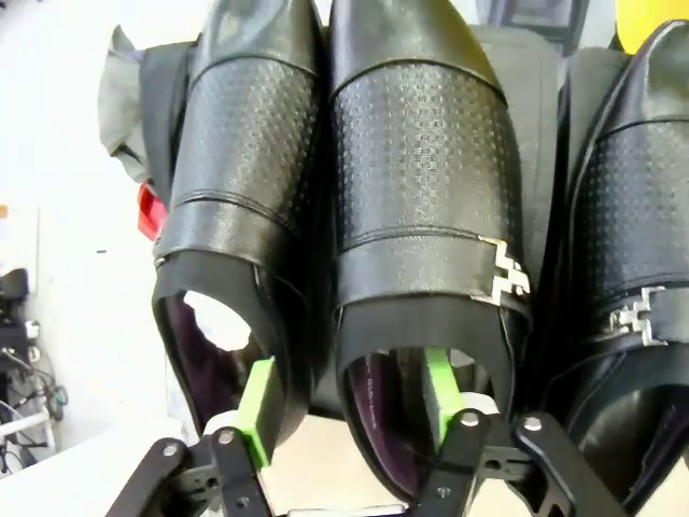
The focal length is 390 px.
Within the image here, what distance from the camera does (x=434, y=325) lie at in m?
0.125

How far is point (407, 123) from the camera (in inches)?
5.55

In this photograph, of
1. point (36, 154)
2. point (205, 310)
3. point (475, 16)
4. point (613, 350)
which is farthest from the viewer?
point (36, 154)

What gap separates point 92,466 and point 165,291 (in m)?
1.548

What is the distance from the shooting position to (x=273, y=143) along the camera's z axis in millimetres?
161

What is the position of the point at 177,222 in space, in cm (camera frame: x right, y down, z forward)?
(-7.3, -1.8, 15.6)

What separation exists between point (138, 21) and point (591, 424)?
2.290m

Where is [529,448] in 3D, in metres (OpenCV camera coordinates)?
(0.046, 0.047, 0.085)

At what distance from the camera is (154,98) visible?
55.8 centimetres

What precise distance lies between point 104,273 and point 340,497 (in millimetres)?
1724

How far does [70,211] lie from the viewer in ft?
5.520

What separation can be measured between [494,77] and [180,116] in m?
0.554

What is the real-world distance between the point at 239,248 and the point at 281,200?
28 millimetres

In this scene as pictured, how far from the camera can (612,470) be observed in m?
0.162

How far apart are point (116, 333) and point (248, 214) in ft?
5.941

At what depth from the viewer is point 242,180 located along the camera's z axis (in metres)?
0.155

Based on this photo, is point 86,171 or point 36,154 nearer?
point 86,171

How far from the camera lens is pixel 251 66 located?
0.163 metres

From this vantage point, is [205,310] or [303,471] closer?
[205,310]

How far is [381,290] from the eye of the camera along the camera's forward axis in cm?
13.3

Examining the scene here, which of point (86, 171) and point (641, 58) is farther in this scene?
point (86, 171)

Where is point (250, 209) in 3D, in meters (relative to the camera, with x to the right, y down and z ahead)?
(-0.040, -0.023, 0.155)

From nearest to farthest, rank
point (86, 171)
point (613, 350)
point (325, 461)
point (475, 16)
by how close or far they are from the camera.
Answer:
point (613, 350), point (325, 461), point (475, 16), point (86, 171)
